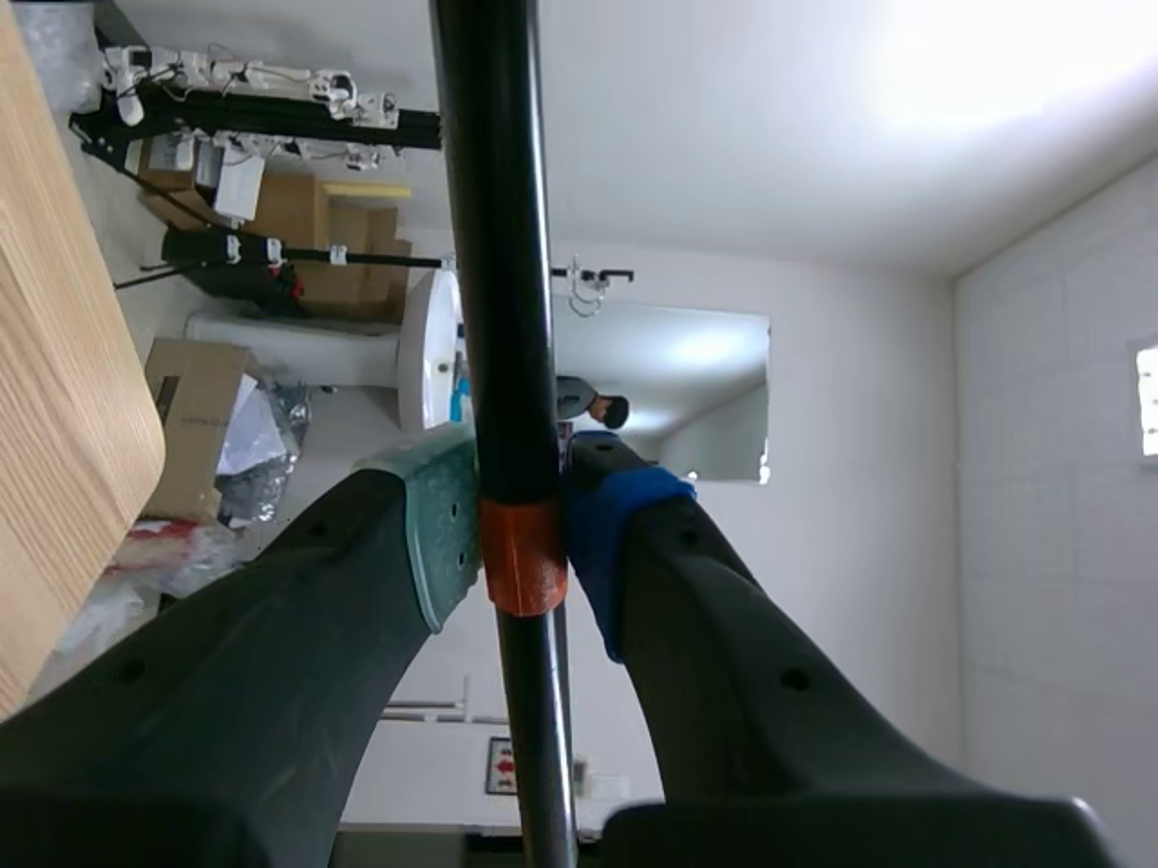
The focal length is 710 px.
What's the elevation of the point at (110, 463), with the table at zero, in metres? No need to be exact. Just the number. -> 0.00
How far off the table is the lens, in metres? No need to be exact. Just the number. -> 0.26
